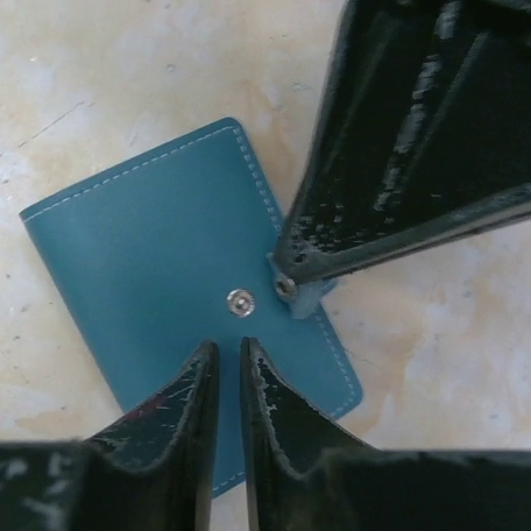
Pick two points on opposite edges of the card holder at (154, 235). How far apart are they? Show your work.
Real size ≈ 5.9 cm
Edge pixels: (96, 364), (271, 276)
Size in pixels = √((271 − 96)² + (364 − 276)²) = 196 px
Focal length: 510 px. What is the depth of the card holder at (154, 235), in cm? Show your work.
Distance = focal length × real size / size in pixels = 510 × 5.9 / 196 = 15.4 cm
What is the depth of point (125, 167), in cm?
14.6
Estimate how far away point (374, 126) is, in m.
0.12
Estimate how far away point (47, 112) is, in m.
0.16
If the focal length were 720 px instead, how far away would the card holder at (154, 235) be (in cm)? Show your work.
Distance = focal length × real size / size in pixels = 720 × 5.9 / 196 = 21.7 cm
